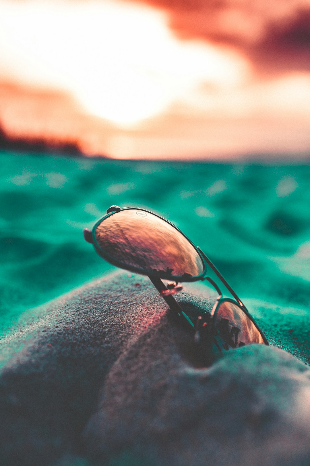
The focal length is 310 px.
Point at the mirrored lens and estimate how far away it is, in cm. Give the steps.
Position in the image: (148, 244)
Edges: (99, 224), (203, 266)
Size in the image = √((203 − 99)² + (266 − 224)²) = 112 px
Actual size ≈ 6.1 cm
Depth = focal length × actual size / size in the image = 310 × 6.1 / 112 = 16.9 cm
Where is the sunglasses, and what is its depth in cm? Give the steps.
Position in the image: (176, 267)
Edges: (107, 212), (267, 344)
Size in the image = √((267 − 107)² + (344 − 212)²) = 207 px
Actual size ≈ 11.0 cm
Depth = focal length × actual size / size in the image = 310 × 11.0 / 207 = 16.5 cm
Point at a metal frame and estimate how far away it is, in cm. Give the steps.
Position in the image: (178, 278)
Edges: (96, 224), (267, 341)
Size in the image = √((267 − 96)² + (341 − 224)²) = 207 px
Actual size ≈ 10.8 cm
Depth = focal length × actual size / size in the image = 310 × 10.8 / 207 = 16.2 cm
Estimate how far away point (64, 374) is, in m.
0.148
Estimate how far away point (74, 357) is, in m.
0.156
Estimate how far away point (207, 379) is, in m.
0.129
